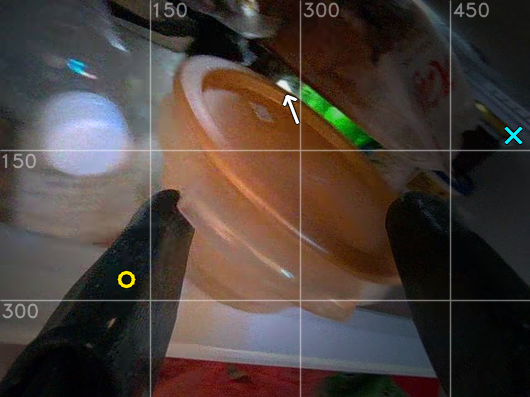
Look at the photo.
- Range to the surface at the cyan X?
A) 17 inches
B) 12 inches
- A)
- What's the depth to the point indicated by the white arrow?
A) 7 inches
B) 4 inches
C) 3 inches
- A)
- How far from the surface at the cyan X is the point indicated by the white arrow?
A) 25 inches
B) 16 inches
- B)
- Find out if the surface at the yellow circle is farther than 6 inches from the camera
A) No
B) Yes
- A)
